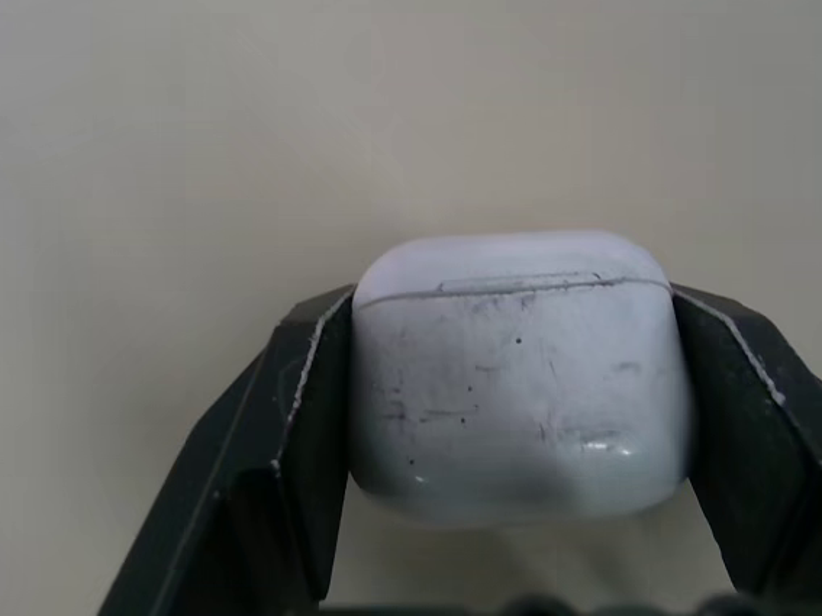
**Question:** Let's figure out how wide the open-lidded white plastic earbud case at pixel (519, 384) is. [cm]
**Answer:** That'd be about 4.6 cm.

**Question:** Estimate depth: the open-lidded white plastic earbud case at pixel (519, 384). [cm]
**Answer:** It's roughly 7.3 cm from the lens.

